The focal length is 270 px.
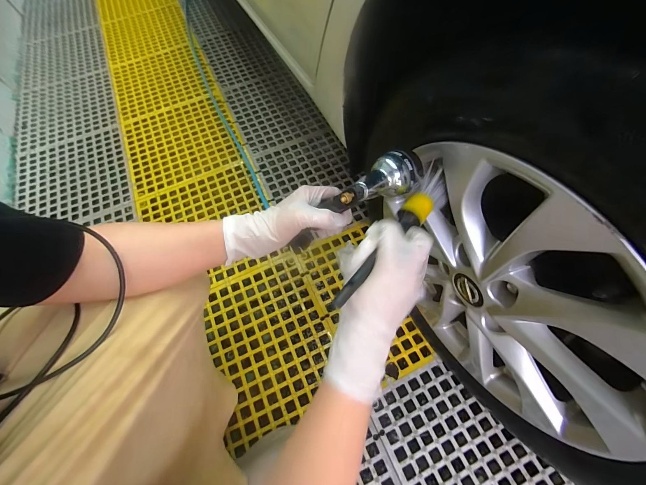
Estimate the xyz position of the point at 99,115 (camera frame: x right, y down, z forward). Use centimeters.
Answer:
(-83.1, -47.2, 101.2)

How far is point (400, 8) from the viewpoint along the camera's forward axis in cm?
25.6

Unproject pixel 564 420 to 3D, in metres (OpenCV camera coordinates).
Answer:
(0.303, 0.223, 0.342)

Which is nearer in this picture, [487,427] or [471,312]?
[471,312]

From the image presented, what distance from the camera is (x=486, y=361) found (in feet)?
1.557

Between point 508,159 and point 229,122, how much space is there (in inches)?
37.68

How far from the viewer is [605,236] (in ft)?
0.659

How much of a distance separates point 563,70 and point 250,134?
0.917m

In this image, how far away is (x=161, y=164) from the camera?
35.82 inches

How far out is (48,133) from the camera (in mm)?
953

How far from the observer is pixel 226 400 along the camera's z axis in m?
0.529

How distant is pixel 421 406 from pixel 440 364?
0.099 meters

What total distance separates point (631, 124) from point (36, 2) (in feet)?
7.164

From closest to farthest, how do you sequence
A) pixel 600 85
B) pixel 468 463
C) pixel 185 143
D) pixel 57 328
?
pixel 600 85, pixel 57 328, pixel 468 463, pixel 185 143

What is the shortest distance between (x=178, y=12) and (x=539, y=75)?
1.661 metres

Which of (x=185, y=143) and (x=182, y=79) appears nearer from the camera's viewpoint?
(x=185, y=143)

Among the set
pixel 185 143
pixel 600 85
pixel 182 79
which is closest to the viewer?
pixel 600 85

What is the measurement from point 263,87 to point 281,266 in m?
0.753

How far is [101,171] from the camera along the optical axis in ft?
2.946

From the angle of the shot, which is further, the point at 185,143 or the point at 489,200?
the point at 185,143

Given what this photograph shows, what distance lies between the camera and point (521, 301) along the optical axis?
0.316 m

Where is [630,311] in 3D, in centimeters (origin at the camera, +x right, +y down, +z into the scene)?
(25.1, 5.6, 22.2)

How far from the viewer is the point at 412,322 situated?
26.19 inches
